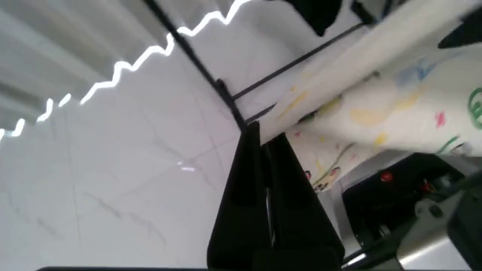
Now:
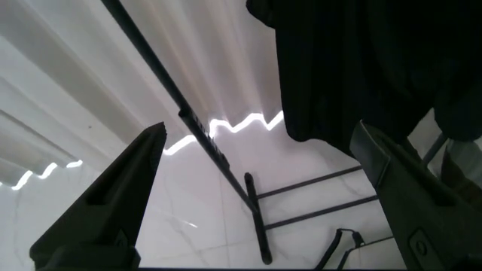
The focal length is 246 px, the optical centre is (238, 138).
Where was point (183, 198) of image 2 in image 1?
[163, 119]
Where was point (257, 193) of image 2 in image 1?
[232, 94]
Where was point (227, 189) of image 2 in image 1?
[202, 99]
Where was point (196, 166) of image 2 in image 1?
[167, 88]
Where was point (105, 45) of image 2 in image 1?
out of view
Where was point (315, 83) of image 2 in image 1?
out of view
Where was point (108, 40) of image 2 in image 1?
out of view
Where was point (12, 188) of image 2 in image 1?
out of view
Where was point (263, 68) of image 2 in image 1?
out of view
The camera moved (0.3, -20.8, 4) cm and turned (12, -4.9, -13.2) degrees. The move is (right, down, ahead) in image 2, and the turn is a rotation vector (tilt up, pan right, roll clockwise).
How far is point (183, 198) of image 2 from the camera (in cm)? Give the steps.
In image 1: (163, 119)
Lens distortion: small
With the camera's turn undone = (163, 119) rotated by (-12, 4.9, 13.2) degrees = (186, 156)
Parallax in y = 156 - 198 = -42 px
Pixels from centre = 156 - 138 = 18 px
Depth = (focal length * move down - pixels from centre * move ahead) / parallax = (246 * (-20.8) - 18 * 4) / (-42) = (-5116.8 - 72) / (-42) = -5188.8 / (-42) = 123.5 cm
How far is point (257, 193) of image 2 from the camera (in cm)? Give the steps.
In image 1: (232, 94)
Lens distortion: small
With the camera's turn undone = (232, 94) rotated by (-12, 4.9, 13.2) degrees = (257, 148)
Parallax in y = 148 - 193 = -45 px
Pixels from centre = 148 - 138 = 10 px
Depth = (focal length * move down - pixels from centre * move ahead) / parallax = (246 * (-20.8) - 10 * 4) / (-45) = (-5116.8 - 40) / (-45) = -5156.8 / (-45) = 114.6 cm
